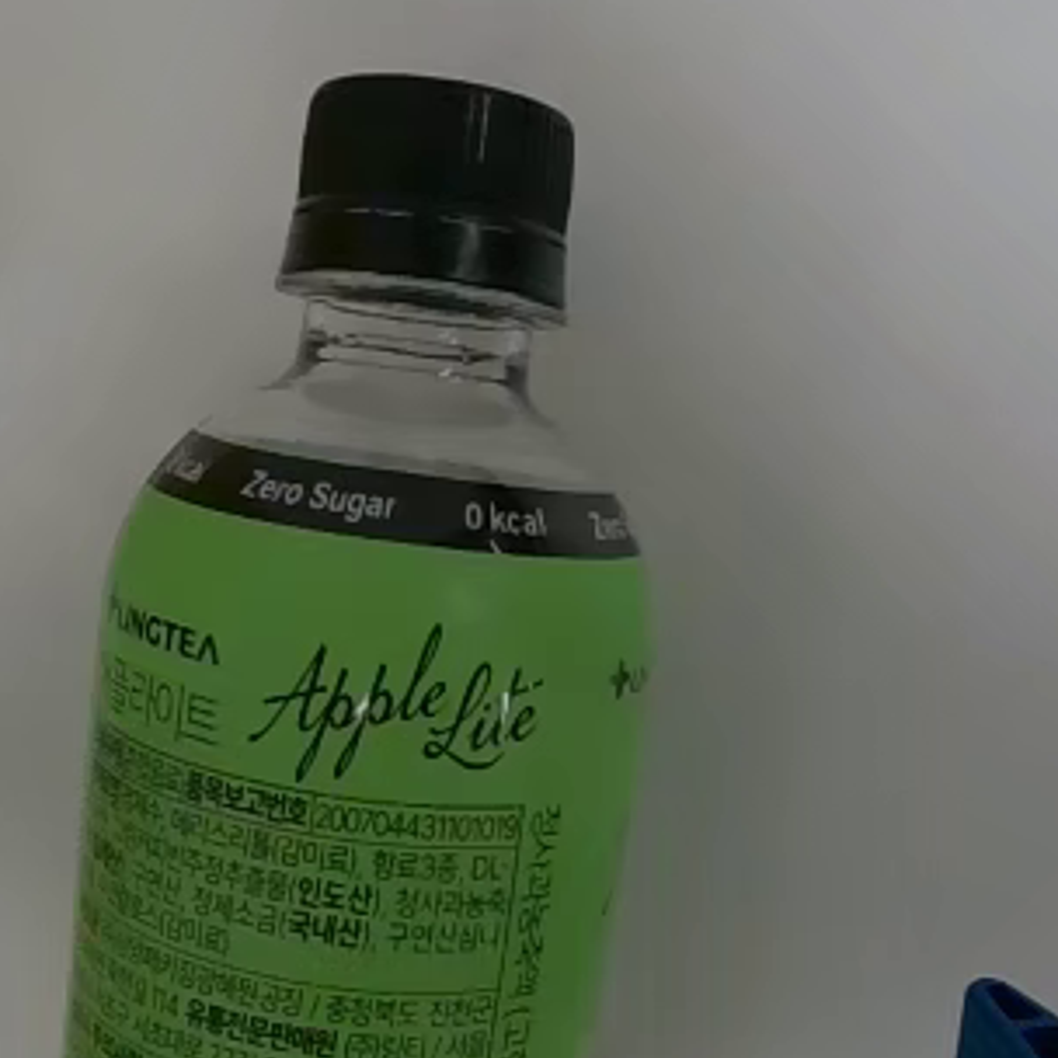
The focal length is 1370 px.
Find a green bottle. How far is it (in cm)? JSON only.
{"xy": [367, 725], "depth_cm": 13.0}
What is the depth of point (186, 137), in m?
0.19
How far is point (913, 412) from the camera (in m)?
0.18
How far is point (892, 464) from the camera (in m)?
0.18
